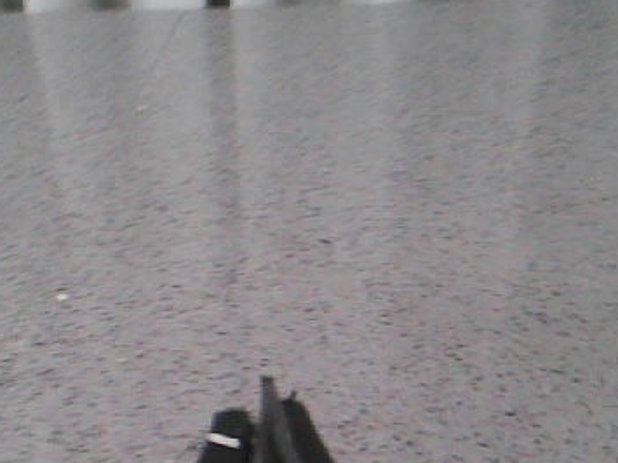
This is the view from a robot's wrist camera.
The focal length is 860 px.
distance from camera to the spot at (211,176) (centimetres)? Return JSON.
=> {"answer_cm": 44.4}
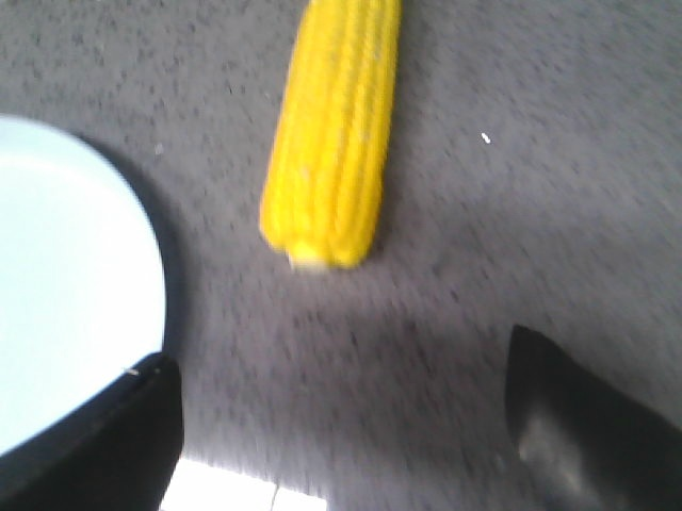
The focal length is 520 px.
distance from camera to the spot at (374,256) (centimetres)? Return JSON.
=> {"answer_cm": 24.2}
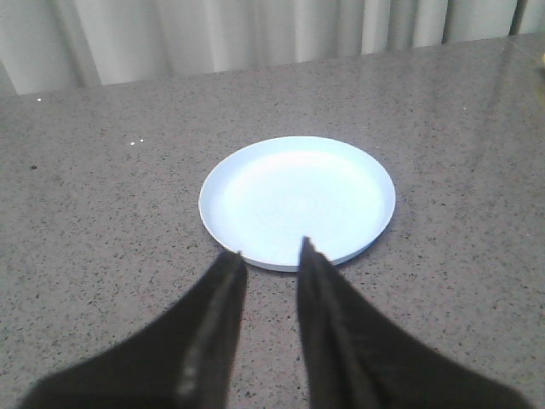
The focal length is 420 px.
distance from camera to the spot at (65,35) (centimetres)? Return JSON.
=> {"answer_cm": 62.8}
